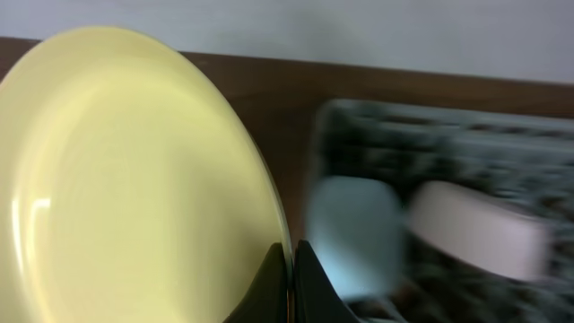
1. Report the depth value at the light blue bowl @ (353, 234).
From the viewpoint of this photo, the light blue bowl @ (353, 234) is 249 millimetres away.
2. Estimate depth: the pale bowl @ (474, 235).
The pale bowl @ (474, 235) appears at a camera distance of 246 millimetres.
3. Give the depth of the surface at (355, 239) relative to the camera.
In this image, the depth of the surface at (355, 239) is roughly 248 millimetres.
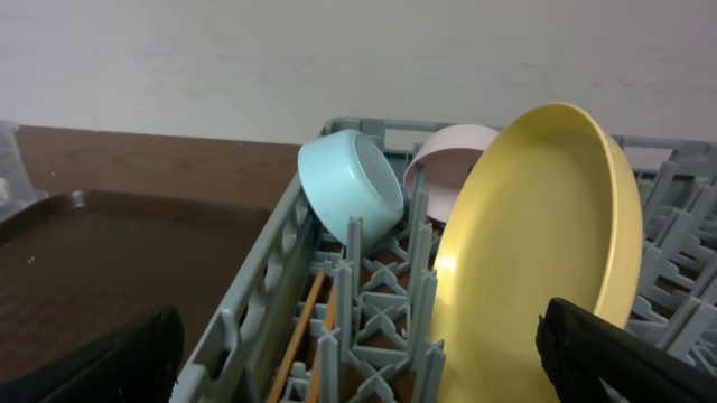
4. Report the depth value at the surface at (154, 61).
From the viewpoint of this photo, the surface at (154, 61) is 581 millimetres away.
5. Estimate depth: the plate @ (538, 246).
The plate @ (538, 246) appears at a camera distance of 208 millimetres.
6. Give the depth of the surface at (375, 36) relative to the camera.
In this image, the depth of the surface at (375, 36) is roughly 526 millimetres.
